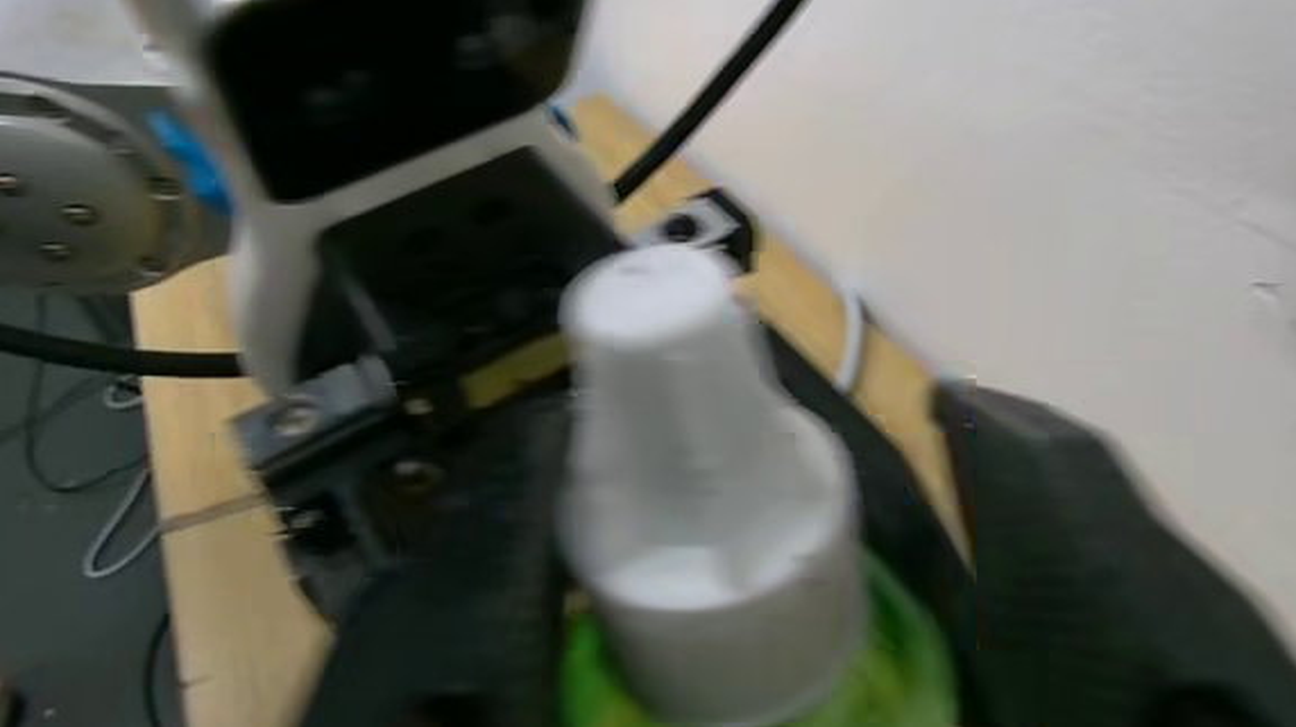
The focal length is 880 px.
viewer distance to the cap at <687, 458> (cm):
7
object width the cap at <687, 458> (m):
0.03
